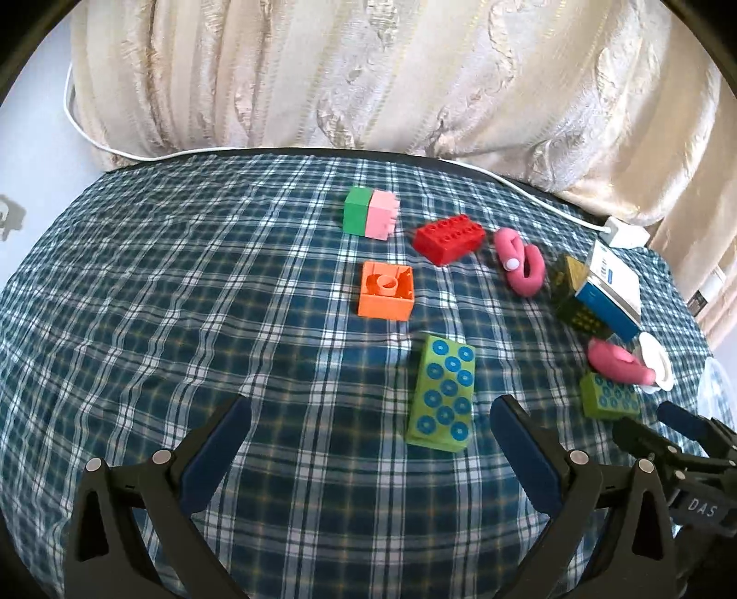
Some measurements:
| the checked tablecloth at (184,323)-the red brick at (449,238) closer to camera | The checked tablecloth. |
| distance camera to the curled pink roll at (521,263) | 22 centimeters. |
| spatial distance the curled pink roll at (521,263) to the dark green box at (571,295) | 5 centimeters. |
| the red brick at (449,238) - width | 4 centimeters. |
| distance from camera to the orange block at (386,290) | 17 centimeters. |
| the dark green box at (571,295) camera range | 18 centimeters. |
